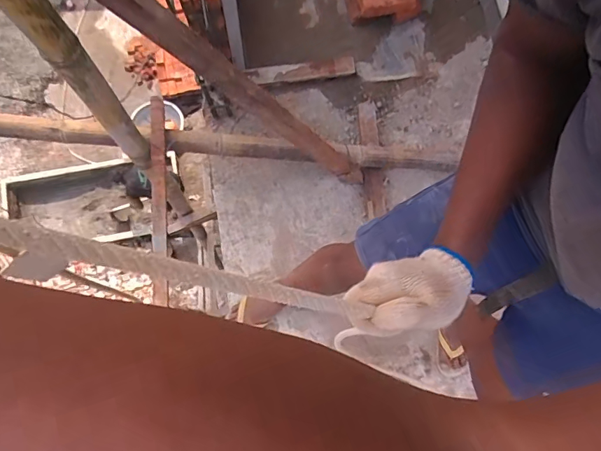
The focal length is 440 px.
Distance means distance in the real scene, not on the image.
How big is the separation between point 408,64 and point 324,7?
0.350 m

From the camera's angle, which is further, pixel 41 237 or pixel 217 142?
pixel 217 142

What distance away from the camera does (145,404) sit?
0.088m

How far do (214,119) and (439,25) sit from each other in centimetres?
84.0

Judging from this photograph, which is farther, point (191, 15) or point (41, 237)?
point (191, 15)

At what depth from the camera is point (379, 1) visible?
4.773 ft

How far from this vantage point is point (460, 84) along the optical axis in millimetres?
1483

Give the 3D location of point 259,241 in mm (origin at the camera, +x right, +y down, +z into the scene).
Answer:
(-129, 49, 1386)

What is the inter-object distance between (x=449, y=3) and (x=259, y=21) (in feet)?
2.235

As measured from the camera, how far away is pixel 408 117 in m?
1.499

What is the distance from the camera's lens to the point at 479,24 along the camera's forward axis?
1.552 m

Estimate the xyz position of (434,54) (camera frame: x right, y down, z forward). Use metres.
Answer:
(0.446, -0.569, 1.493)

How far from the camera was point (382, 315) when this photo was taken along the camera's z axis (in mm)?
407

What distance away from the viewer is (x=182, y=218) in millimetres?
1831

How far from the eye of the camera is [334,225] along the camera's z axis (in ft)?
4.591

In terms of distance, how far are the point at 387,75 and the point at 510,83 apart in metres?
1.159

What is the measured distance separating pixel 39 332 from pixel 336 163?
3.961 ft

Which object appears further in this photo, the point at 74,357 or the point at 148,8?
the point at 148,8

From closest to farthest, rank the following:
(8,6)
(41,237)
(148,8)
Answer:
1. (41,237)
2. (8,6)
3. (148,8)

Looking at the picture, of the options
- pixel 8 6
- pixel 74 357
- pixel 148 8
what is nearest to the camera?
pixel 74 357

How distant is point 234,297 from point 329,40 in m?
0.910

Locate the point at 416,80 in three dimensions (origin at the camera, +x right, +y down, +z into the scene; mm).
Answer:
(394, -492, 1514)

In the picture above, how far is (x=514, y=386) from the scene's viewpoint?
2.232 feet
